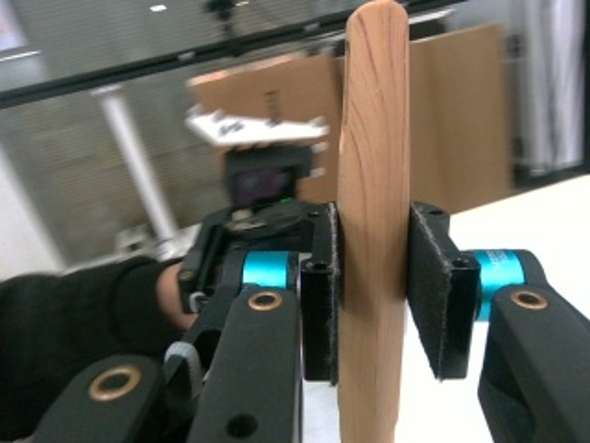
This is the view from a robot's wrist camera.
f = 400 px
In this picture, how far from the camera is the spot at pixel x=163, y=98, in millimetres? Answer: 2478 millimetres
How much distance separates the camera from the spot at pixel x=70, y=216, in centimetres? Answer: 251.3 centimetres
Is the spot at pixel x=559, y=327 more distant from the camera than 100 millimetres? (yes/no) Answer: no
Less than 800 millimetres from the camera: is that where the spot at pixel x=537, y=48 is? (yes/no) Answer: no
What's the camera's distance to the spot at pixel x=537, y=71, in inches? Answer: 68.6 inches
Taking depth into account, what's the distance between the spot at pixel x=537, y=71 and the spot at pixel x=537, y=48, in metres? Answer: 0.096 metres
